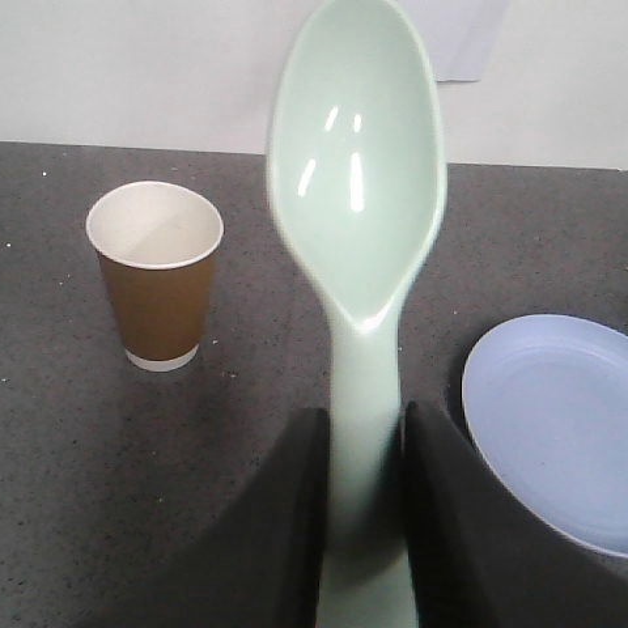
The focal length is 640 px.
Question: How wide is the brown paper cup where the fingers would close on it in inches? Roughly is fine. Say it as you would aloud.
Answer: Three inches.

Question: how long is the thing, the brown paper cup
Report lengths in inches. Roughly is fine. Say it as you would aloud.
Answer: Five inches.

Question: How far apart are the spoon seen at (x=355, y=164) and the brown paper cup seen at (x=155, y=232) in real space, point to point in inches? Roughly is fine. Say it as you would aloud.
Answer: Fifteen inches.

